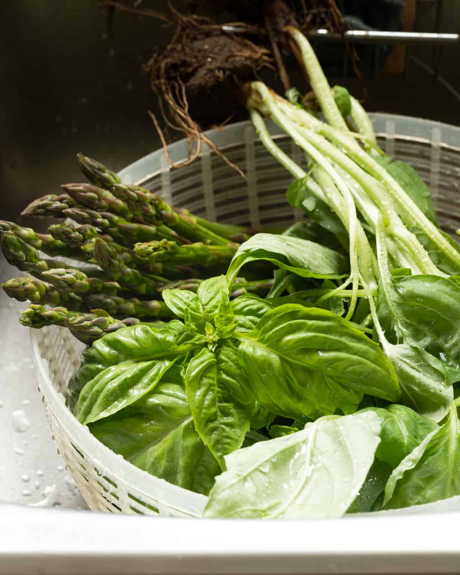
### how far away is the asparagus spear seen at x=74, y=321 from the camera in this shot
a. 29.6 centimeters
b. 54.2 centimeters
b

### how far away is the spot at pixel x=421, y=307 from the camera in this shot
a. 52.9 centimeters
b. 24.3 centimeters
a

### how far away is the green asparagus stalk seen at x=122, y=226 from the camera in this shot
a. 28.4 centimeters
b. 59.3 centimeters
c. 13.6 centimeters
b

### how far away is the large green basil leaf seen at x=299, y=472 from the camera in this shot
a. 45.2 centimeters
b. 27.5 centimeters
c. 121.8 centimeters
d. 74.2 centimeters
a

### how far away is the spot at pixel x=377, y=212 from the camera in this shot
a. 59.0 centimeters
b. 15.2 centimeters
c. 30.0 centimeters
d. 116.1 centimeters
a

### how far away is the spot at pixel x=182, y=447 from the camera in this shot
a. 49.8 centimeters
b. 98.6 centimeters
a

